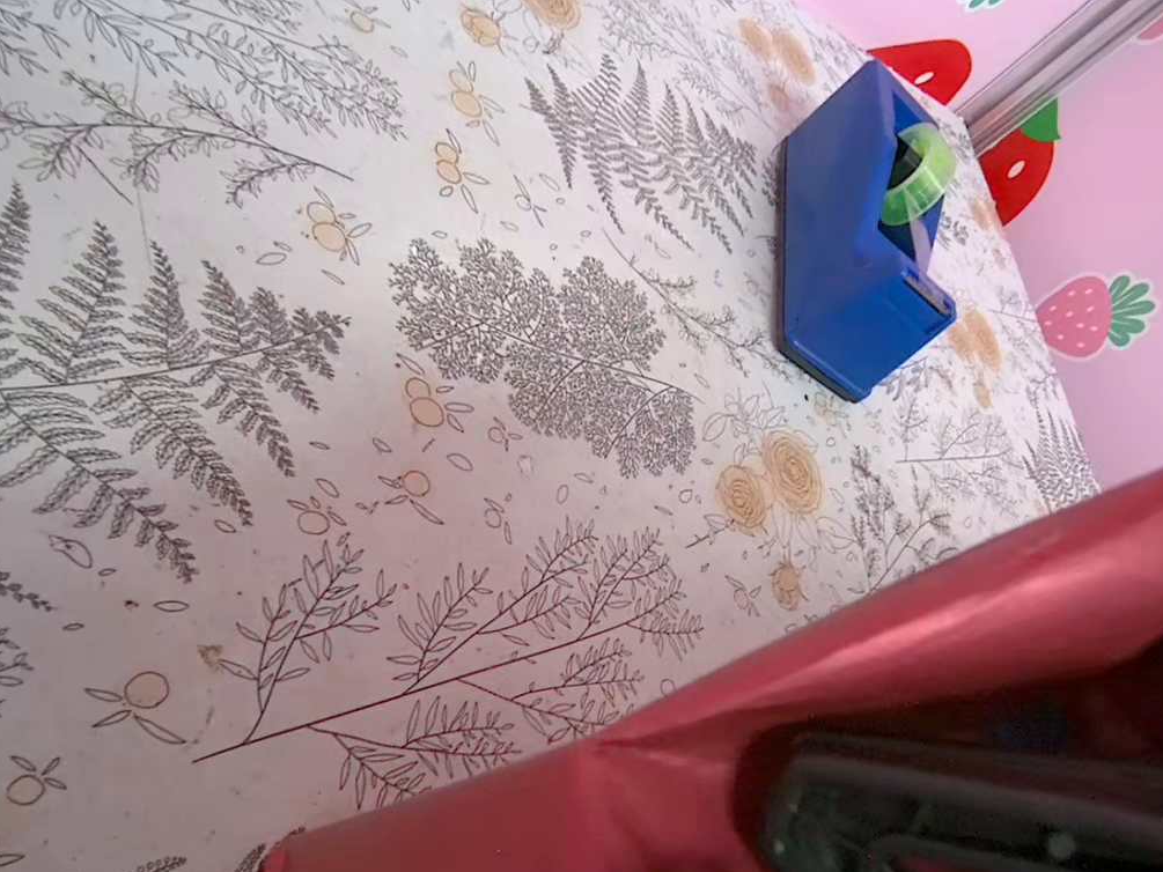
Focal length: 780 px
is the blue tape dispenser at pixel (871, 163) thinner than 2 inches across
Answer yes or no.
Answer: No.
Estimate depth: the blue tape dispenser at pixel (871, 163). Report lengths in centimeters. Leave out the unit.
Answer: 37.8
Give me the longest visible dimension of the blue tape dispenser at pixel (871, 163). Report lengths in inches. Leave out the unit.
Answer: 6.6
